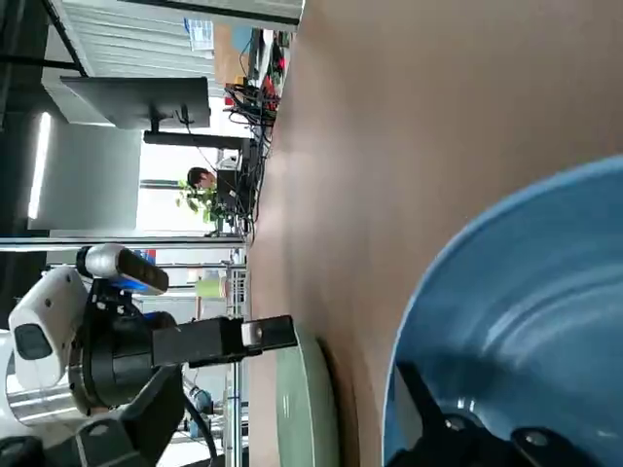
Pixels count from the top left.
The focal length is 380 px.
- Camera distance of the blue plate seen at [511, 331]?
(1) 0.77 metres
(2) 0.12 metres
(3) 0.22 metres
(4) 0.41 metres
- (2)
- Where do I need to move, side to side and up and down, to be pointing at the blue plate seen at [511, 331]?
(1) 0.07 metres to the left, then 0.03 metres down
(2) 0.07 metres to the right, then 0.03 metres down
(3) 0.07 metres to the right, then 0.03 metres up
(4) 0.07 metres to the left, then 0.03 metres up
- (3)
